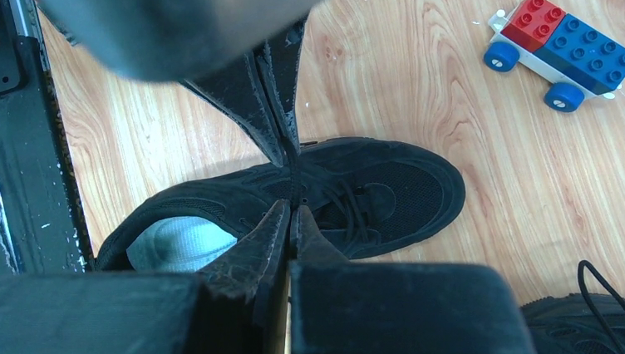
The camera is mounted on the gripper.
- What's the distance between the spot at 560,206 and the spot at 356,248 in m?
- 0.204 m
- From where this photo was taken, how far away is the spot at 500,254 in m?
- 0.324 m
- Camera distance of the spot at 487,44 in m?
- 0.329 m
- I want to know how far the spot at 356,248 is from the camera. [m]
- 0.257 m
- Please report the distance between the lens and the spot at 150,172. [m]
- 0.339 m
- Range to the spot at 603,165 in m?
- 0.322 m
